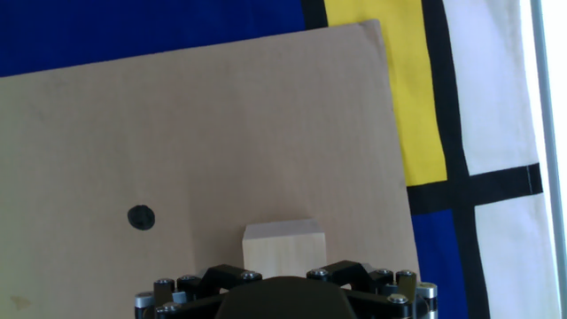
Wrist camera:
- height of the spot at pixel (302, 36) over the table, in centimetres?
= 0.0
